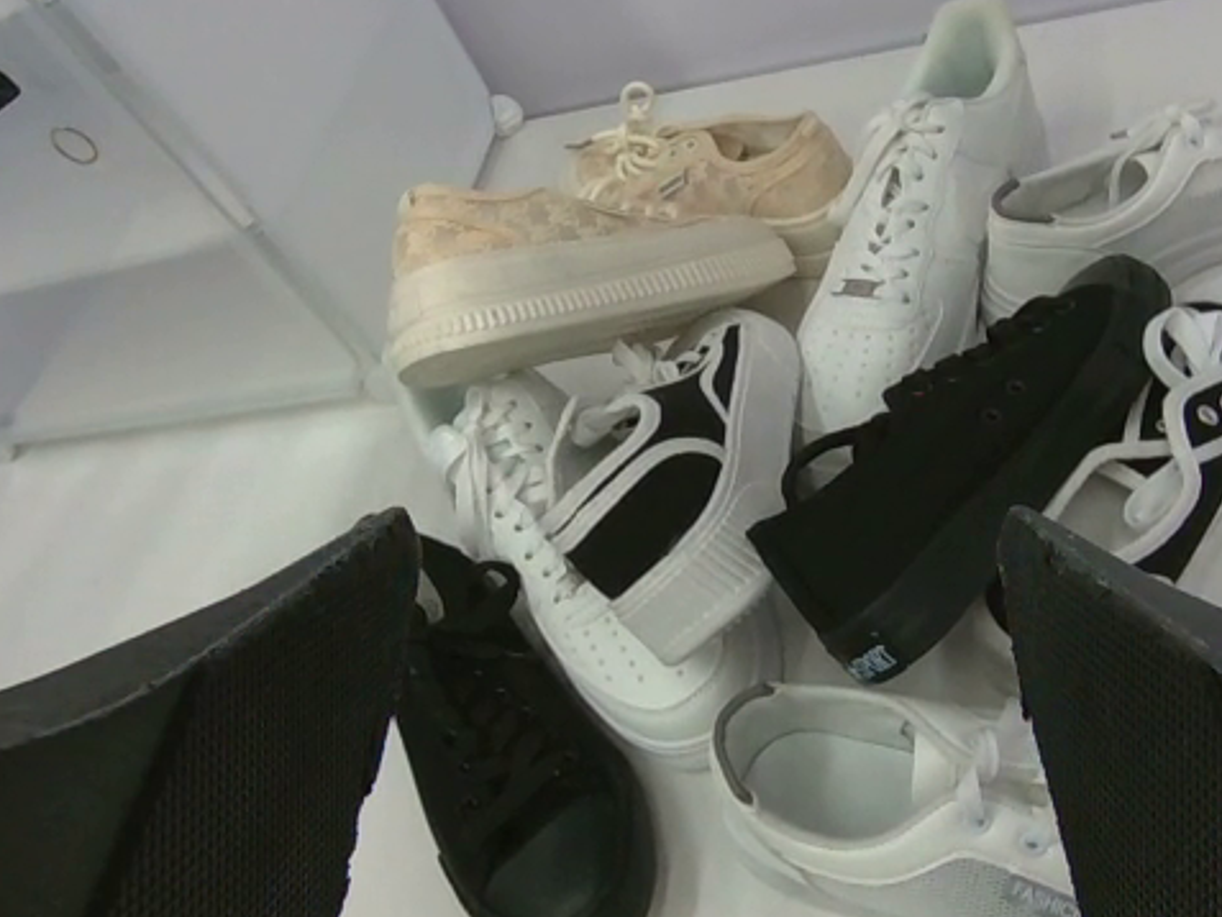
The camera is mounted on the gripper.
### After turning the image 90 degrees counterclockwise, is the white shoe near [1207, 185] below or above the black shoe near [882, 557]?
above

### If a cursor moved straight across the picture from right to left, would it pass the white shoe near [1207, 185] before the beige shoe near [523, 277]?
yes

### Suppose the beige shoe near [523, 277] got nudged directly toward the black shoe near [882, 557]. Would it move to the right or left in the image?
right

